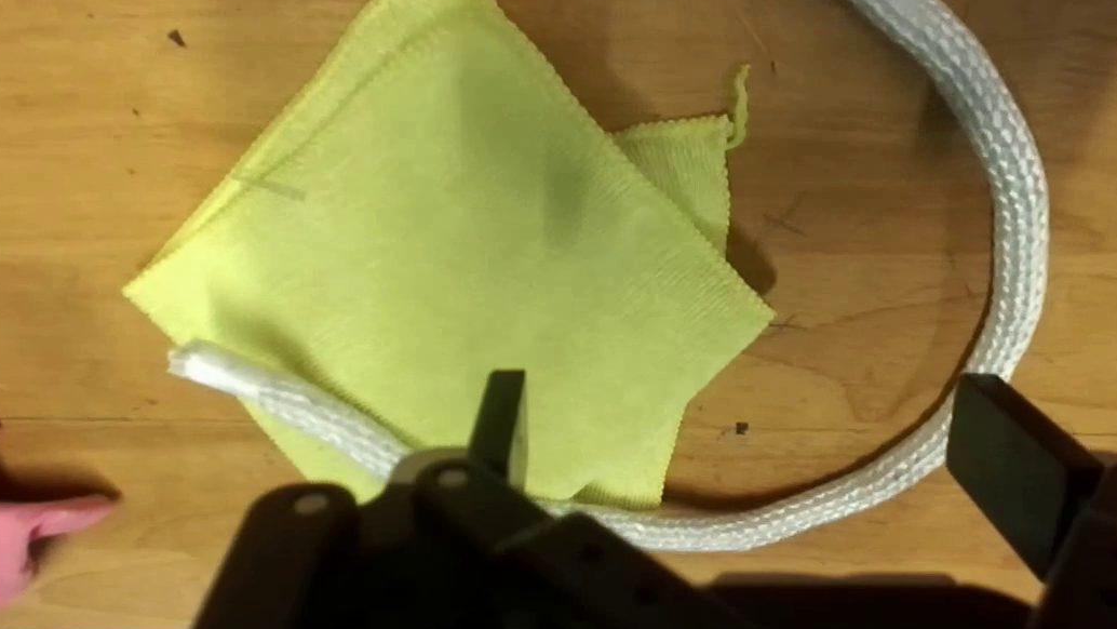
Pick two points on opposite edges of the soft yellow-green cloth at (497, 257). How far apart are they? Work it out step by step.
Physical span ≈ 14.3 cm
Edges: (273, 123), (705, 381)
Apparent span = √((705 - 273)² + (381 - 123)²) = 503 px
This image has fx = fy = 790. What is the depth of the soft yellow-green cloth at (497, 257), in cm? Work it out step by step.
Depth = focal length × physical span / apparent span = 790 × 14.3 / 503 = 22.5 cm
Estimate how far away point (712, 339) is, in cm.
23.1
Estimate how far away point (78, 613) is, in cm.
37.3
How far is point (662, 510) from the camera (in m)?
0.301
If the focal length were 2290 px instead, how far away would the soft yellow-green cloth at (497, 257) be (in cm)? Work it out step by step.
Depth = focal length × physical span / apparent span = 2290 × 14.3 / 503 = 65.1 cm
